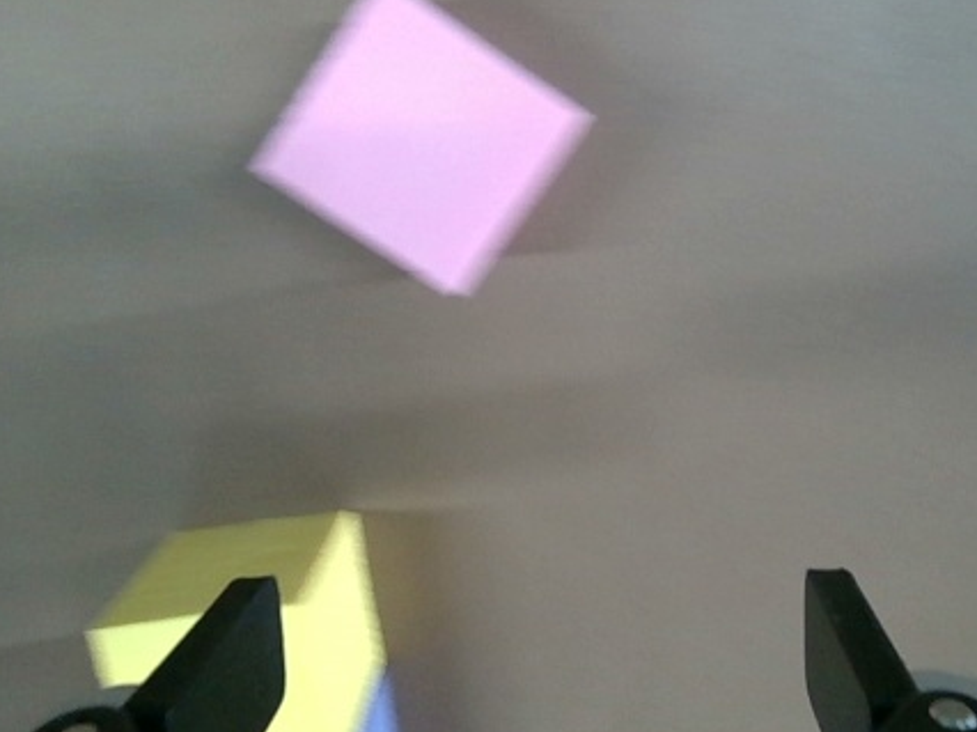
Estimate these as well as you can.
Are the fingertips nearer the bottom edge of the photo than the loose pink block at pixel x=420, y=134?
yes
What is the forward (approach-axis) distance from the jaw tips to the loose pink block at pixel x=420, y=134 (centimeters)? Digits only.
7.7
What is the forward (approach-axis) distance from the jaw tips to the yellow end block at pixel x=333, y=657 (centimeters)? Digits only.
11.2
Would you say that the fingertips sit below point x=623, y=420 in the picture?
yes
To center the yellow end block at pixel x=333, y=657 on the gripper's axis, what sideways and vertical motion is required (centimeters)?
left by 7.5, down by 8.0
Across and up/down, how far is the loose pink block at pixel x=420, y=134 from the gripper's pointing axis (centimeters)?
left by 3.6, up by 8.5
